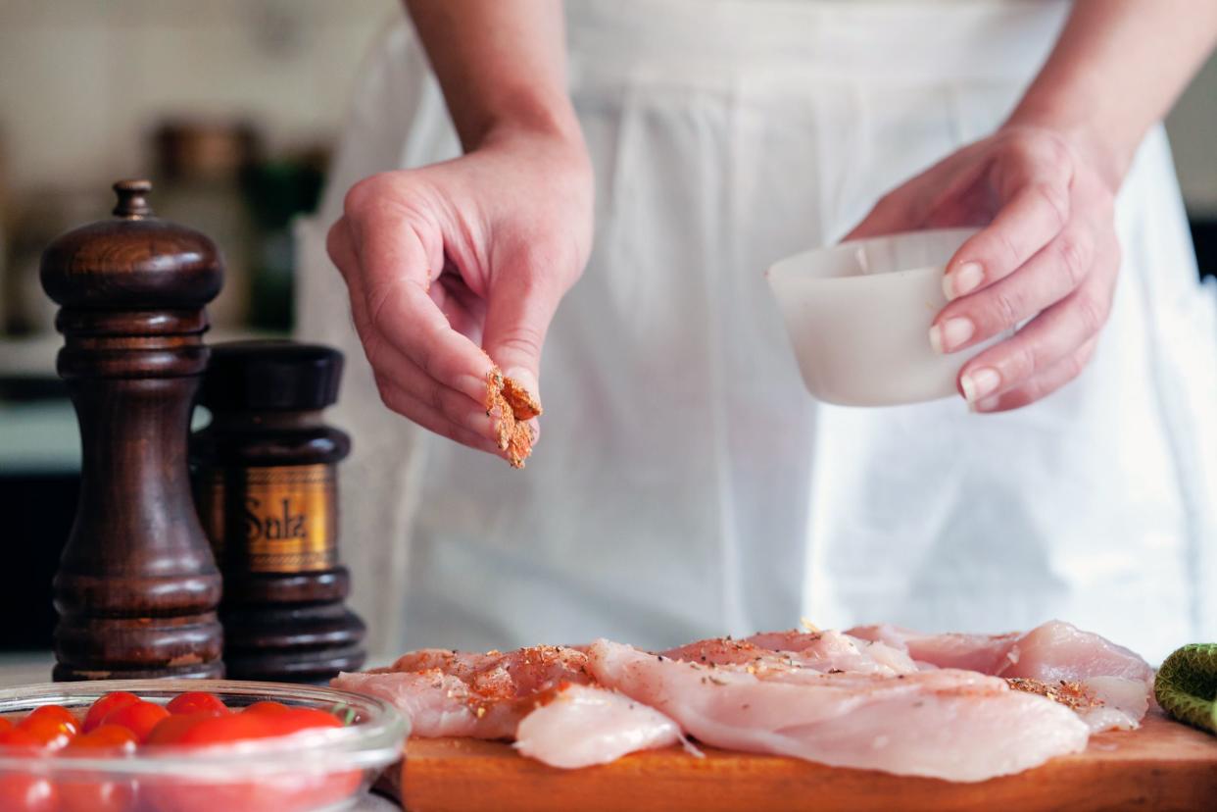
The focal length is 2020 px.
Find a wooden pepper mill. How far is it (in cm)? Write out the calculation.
Position in the image: (132, 447)
Edges: (129, 180), (136, 677)
Apparent size = √((136 - 129)² + (677 - 180)²) = 497 px
Physical size ≈ 17.4 cm
Depth = focal length · physical size / apparent size = 2020 · 17.4 / 497 = 70.7 cm
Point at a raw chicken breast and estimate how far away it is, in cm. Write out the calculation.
Position in the image: (851, 714)
Edges: (592, 674), (1085, 742)
Apparent size = √((1085 - 592)² + (742 - 674)²) = 498 px
Physical size ≈ 15.2 cm
Depth = focal length · physical size / apparent size = 2020 · 15.2 / 498 = 61.7 cm
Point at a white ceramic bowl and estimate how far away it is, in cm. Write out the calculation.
Position in the image: (871, 317)
Edges: (772, 268), (961, 363)
Apparent size = √((961 - 772)² + (363 - 268)²) = 212 px
Physical size ≈ 8.3 cm
Depth = focal length · physical size / apparent size = 2020 · 8.3 / 212 = 79.1 cm
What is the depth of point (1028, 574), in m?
1.03
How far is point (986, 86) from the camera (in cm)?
104.0
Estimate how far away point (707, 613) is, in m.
1.02
